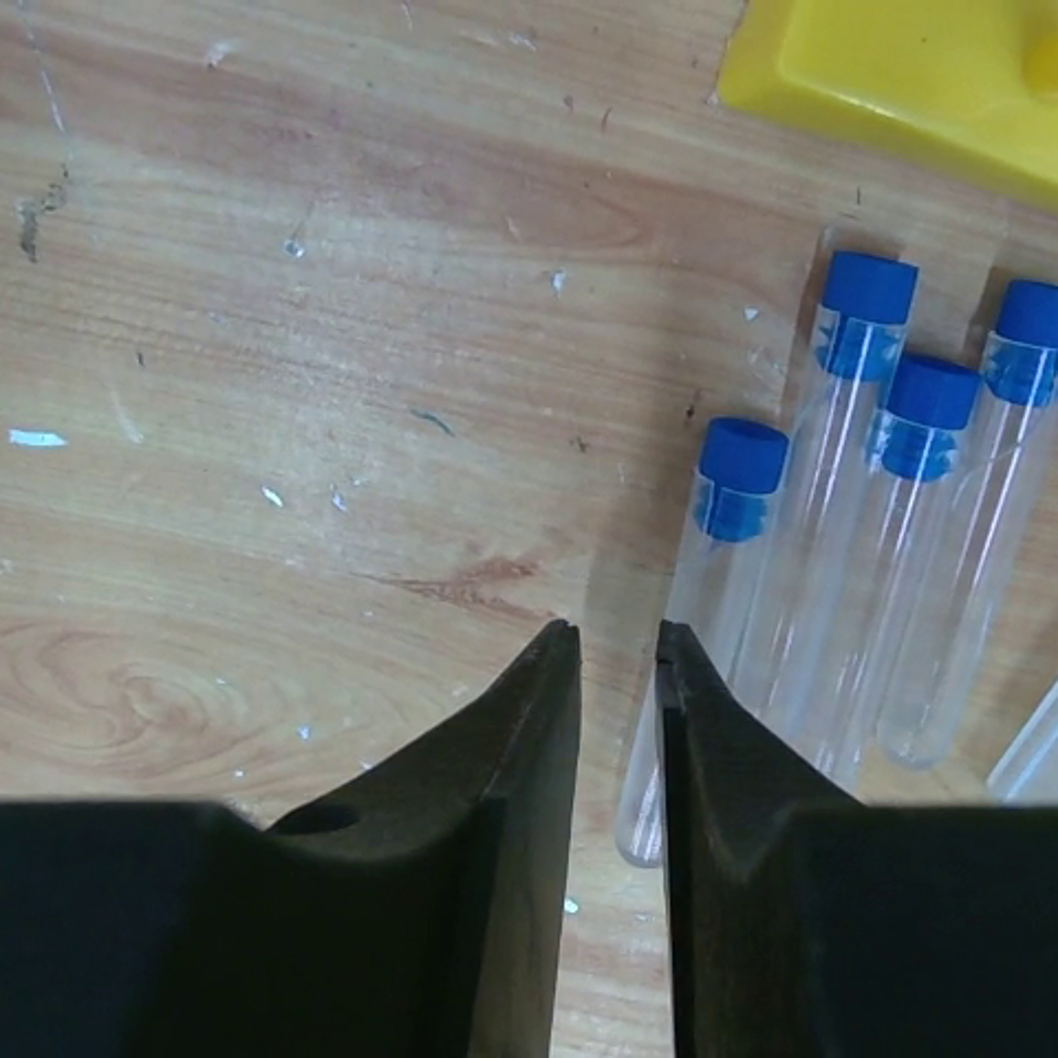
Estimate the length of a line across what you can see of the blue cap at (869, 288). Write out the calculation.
Real size: about 1.2 cm
Endpoints: (827, 279), (911, 297)
Size in the image = sqrt((911 - 827)^2 + (297 - 279)^2) = 86 px
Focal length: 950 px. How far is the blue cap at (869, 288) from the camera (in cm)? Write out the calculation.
Depth = focal length * real size / size in the image = 950 * 1.2 / 86 = 13.3 cm
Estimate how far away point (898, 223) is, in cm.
14.0
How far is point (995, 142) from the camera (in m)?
0.122
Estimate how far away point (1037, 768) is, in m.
0.174
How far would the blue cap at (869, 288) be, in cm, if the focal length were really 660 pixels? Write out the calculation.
Depth = focal length * real size / size in the image = 660 * 1.2 / 86 = 9.2 cm
